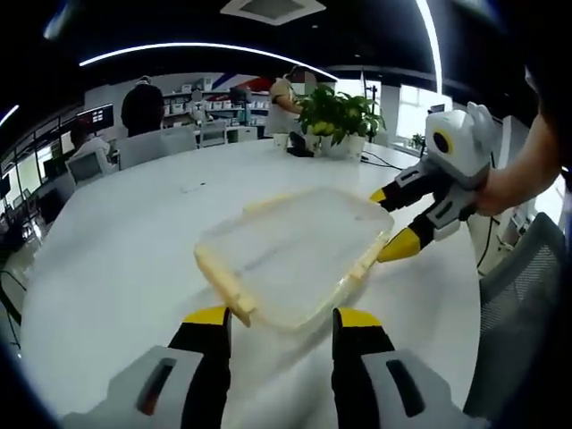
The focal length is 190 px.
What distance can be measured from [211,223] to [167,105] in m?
5.440

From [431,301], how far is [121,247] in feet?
1.418

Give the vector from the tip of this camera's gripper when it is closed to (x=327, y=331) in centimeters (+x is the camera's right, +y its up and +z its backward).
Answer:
(4.2, -4.5, -1.7)

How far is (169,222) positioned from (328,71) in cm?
695.5

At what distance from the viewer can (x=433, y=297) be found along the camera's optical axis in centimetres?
16.0

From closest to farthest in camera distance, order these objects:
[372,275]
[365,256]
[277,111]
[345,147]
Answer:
1. [365,256]
2. [372,275]
3. [345,147]
4. [277,111]

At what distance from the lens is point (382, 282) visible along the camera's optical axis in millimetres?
188

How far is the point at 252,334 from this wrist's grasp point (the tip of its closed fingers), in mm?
51

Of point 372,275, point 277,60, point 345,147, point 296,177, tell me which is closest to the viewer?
point 372,275

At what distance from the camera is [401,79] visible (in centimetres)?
359.8

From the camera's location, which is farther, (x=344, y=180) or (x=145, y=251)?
(x=344, y=180)

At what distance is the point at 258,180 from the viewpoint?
44.7 centimetres

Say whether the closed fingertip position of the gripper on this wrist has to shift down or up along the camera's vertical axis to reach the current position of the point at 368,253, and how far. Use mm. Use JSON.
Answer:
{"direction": "up", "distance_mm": 24}

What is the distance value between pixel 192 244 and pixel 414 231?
0.265 meters

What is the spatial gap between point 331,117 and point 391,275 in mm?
657

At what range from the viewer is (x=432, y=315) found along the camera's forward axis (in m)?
0.139

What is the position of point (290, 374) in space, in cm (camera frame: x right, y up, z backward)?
(0.5, -11.5, -10.8)

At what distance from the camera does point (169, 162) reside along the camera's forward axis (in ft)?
2.185

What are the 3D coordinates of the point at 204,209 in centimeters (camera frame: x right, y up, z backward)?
(-14.1, 2.2, -31.8)

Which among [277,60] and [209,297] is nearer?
[209,297]

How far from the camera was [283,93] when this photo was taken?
4.260ft

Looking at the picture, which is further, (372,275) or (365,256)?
(372,275)

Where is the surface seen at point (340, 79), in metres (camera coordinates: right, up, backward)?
(1.966, 4.790, -4.824)

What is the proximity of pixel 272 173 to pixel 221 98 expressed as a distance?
5.432m

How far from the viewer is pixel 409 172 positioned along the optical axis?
190 mm

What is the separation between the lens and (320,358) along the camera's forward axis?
0.119 m

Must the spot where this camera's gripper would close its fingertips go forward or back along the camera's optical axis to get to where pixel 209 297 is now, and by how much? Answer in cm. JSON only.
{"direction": "forward", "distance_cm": 4.2}
